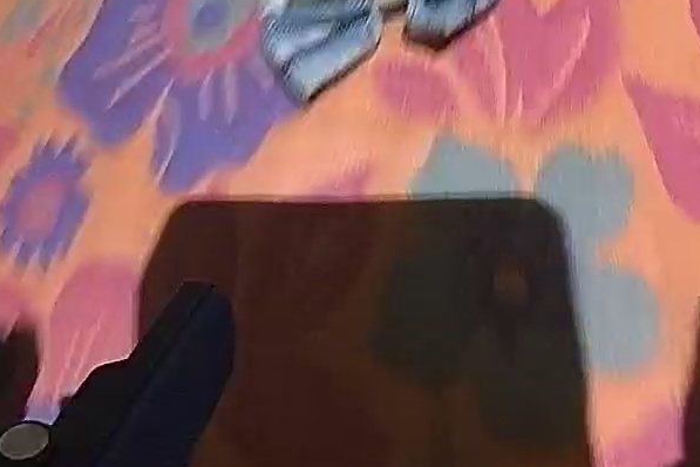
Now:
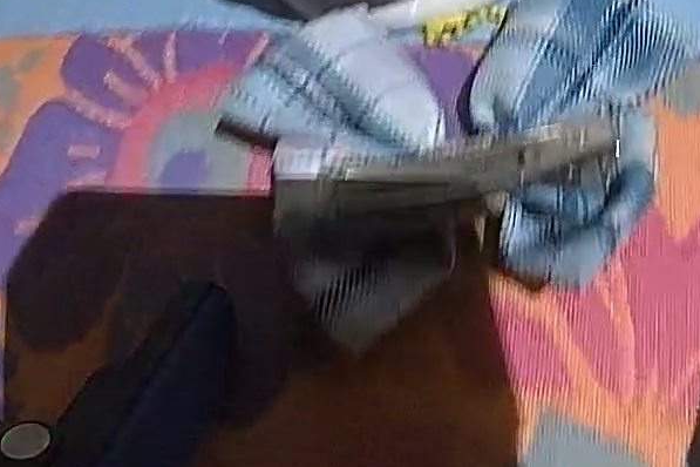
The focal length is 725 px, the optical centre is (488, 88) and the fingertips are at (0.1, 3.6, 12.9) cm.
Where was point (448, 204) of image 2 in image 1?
out of view
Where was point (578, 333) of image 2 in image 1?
[466, 76]
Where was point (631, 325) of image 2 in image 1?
[504, 70]
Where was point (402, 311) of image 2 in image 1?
[342, 62]
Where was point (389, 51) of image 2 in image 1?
out of view
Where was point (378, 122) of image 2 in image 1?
out of view
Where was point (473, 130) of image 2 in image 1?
out of view
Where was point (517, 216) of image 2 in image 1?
out of view
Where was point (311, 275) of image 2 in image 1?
[282, 48]
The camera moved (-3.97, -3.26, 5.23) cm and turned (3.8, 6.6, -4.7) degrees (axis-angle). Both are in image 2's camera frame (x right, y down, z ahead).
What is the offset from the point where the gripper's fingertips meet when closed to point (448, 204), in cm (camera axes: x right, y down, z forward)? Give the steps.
Match in image 1: out of view, so can't triangulate
Estimated depth ≈ 11.5 cm
Right of the camera = (x - centre x) · depth / focal length = (448 - 488) · 11.5 / 725 = -0.6 cm
Down from the camera = (y - centre y) · depth / focal length = (204 - 88) · 11.5 / 725 = 1.8 cm
Offset = (right, down, depth) - fingertips = (-0.6, 1.8, 11.5) - (0.1, 3.6, 12.9) = (-0.7, -1.8, -1.4) cm
Between the fingers? no
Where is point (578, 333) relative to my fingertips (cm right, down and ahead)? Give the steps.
Match in image 1: (466, 76)
Lens distortion: small
With the camera's turn undone = (466, 76) rotated by (-3.8, -6.6, 4.7) degrees = (381, 119)
Shift in y = 119 - 333 = -214 px
Pixels from centre = 119 - 88 = 31 px
Depth = (focal length · move down - pixels from centre · move ahead) / shift = (725 · (-3.26) - 31 · 5.23) / (-214) = (-2363.5 - 162.13) / (-214) = -2525.63 / (-214) = 11.8 cm
Right of the camera ≈ 1.5 cm
Down from the camera ≈ 4.2 cm
Offset = (right, down, depth) - fingertips = (1.5, 4.2, 11.8) - (0.1, 3.6, 12.9) = (1.4, 0.6, -1.1) cm
Between the fingers? yes
